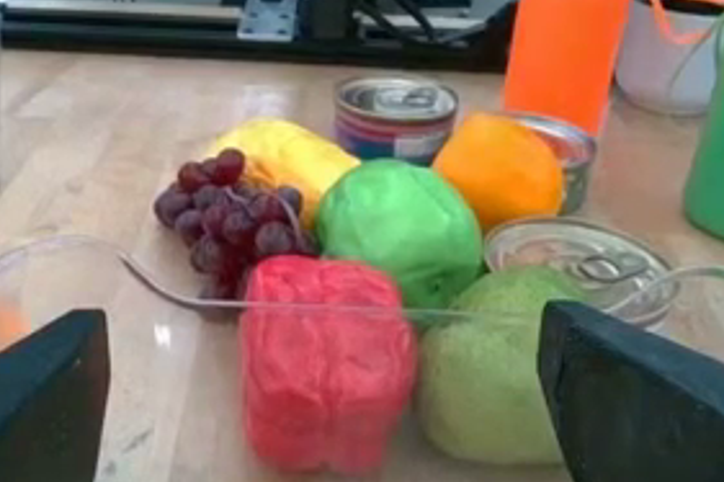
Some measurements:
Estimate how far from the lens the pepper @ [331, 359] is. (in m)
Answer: 0.294 m
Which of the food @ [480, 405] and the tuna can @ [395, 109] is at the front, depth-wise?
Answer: The food
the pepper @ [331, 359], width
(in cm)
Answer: 6.0 cm
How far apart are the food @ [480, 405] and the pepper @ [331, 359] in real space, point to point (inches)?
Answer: 2.2 in
